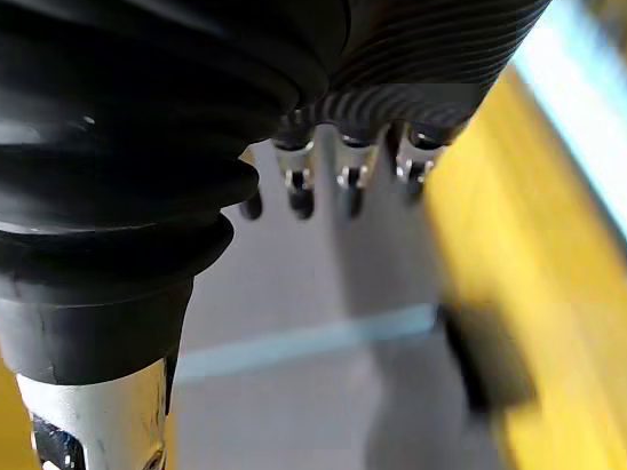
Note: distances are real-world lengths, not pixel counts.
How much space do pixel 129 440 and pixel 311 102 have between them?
0.080 metres

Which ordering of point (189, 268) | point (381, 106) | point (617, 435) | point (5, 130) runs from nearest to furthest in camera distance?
point (5, 130), point (189, 268), point (381, 106), point (617, 435)

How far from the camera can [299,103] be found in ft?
0.228

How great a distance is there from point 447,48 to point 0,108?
0.230 ft

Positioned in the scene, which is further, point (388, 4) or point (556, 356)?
point (556, 356)

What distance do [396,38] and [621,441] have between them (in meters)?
0.308

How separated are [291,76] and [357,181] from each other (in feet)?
0.334

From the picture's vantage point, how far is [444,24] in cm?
6.3

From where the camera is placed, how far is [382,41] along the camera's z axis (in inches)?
2.63

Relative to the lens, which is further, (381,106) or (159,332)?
(381,106)

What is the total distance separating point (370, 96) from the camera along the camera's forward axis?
0.281 ft

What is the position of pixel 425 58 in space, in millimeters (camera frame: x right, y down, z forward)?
(22, -35, 72)

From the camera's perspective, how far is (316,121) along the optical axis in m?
0.096

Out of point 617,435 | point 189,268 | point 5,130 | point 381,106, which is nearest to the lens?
point 5,130

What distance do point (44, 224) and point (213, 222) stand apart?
0.097ft

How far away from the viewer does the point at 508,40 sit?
0.068 m

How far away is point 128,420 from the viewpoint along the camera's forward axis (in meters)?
0.068

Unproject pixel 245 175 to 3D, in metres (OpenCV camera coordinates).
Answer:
(-0.012, -0.011, 0.064)

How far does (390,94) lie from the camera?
8.4 cm

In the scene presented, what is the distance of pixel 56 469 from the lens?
66mm

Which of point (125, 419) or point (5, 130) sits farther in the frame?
point (125, 419)

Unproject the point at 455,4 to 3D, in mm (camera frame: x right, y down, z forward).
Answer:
(23, -37, 60)
